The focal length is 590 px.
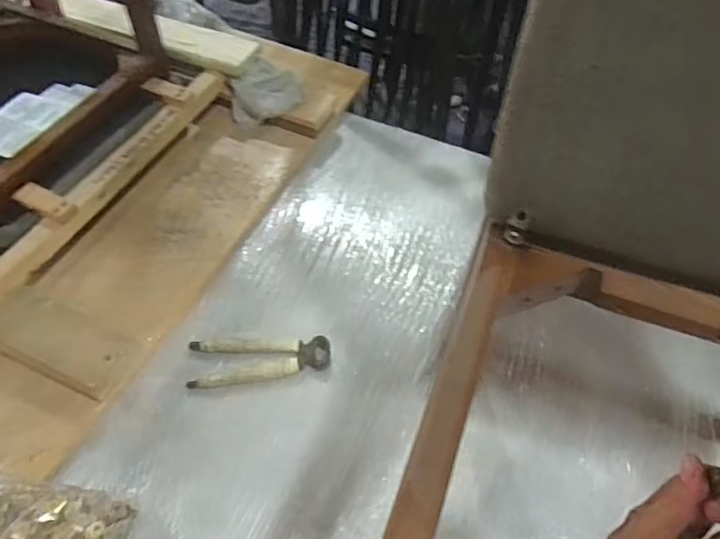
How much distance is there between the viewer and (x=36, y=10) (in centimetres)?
115.6

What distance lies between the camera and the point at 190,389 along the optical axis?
32.34 inches

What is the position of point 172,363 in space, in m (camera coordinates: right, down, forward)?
(-0.259, 0.130, 0.835)

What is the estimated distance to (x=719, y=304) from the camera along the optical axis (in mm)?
459

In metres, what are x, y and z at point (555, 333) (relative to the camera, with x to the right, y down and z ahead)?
(0.290, 0.094, 0.862)

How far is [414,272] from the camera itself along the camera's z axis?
95.3cm

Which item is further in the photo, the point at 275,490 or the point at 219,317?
the point at 219,317

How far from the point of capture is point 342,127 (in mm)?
1169

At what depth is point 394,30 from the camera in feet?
4.746

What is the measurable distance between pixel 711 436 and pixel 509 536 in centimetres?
32.5

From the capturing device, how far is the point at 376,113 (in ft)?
5.066

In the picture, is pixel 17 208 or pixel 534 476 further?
pixel 17 208

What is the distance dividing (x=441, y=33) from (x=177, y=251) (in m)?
0.878

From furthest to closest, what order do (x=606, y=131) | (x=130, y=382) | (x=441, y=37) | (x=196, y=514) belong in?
(x=441, y=37), (x=130, y=382), (x=196, y=514), (x=606, y=131)

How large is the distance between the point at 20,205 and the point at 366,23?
0.906m

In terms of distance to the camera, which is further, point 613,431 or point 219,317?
point 219,317

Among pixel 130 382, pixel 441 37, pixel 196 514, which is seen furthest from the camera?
pixel 441 37

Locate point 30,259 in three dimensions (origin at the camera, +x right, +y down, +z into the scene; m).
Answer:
(-0.464, -0.014, 0.864)

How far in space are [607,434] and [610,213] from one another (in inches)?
18.54

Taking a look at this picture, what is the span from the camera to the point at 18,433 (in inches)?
30.88

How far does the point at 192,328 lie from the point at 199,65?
0.523 m

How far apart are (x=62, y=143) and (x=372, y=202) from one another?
0.498m

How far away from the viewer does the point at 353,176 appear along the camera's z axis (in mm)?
1087
